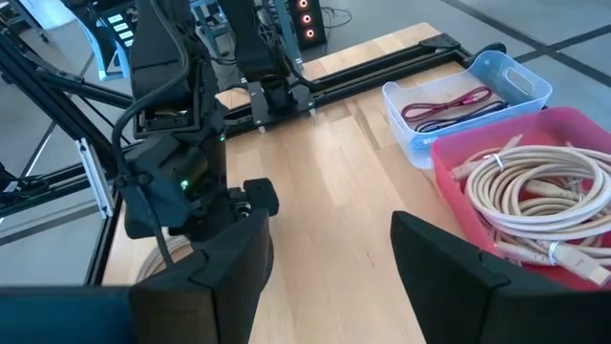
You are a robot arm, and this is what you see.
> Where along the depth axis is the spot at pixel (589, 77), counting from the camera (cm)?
Close to 167.9 cm.
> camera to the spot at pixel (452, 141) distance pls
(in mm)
Maybe 405 mm.
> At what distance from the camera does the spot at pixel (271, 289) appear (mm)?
Roughly 402 mm from the viewpoint.
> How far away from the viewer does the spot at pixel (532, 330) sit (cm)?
It's roughly 5.0 cm from the lens.
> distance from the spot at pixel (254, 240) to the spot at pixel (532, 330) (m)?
0.061 m
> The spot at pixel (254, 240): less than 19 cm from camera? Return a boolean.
True
